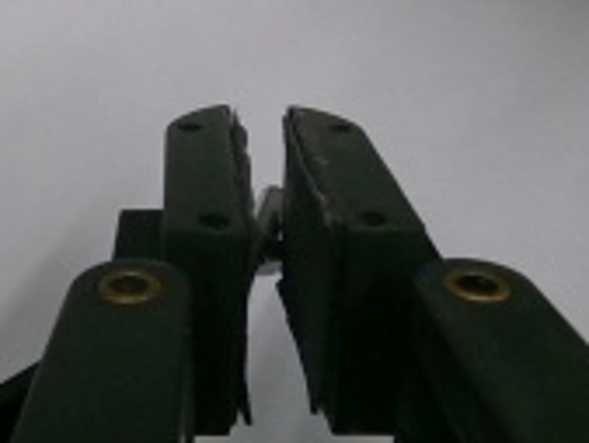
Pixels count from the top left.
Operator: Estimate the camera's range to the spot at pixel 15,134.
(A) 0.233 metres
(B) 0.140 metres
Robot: (B)
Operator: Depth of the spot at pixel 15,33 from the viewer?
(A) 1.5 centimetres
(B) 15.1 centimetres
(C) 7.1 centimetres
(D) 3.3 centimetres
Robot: (B)
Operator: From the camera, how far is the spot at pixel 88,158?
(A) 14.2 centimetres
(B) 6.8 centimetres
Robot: (A)
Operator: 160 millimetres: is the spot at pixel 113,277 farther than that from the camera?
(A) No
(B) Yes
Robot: (A)
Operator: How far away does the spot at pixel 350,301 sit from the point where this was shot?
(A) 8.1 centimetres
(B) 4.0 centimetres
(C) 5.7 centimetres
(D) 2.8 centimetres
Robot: (A)
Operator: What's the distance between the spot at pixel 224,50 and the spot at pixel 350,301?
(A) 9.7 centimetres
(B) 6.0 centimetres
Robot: (A)
